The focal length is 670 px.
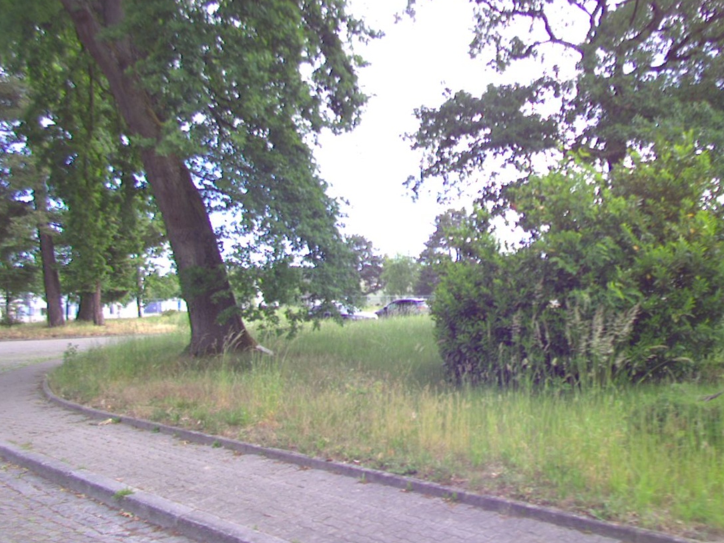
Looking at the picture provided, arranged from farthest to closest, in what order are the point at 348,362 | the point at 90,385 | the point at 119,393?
the point at 348,362, the point at 90,385, the point at 119,393

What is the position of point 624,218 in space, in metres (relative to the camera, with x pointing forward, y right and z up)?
(9.00, 3.66, 0.73)

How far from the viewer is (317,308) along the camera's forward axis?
12993 mm

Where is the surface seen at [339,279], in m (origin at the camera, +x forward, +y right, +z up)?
(13.55, -0.43, -0.16)

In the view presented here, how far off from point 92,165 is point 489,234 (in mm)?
15841

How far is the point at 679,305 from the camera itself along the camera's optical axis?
8631 mm

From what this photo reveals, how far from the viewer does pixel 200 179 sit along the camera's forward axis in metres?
13.9

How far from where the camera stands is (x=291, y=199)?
45.0 feet

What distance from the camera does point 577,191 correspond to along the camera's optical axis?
11057 mm

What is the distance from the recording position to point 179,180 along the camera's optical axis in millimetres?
14076

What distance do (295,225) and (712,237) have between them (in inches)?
310

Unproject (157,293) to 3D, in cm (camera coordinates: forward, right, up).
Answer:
(5782, -1692, -189)

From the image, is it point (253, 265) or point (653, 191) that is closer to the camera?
point (653, 191)

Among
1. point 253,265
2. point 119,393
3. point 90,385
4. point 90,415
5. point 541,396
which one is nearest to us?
point 541,396

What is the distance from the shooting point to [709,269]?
867 centimetres

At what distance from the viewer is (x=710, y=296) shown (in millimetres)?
8687

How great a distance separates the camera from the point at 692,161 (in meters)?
9.75

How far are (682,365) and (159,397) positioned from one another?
7342 mm

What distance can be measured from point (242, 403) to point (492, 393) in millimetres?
3198

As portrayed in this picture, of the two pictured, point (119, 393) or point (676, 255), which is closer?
point (676, 255)

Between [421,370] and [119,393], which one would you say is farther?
[421,370]

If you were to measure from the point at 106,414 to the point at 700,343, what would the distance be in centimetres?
796

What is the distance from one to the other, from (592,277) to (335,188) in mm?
7586
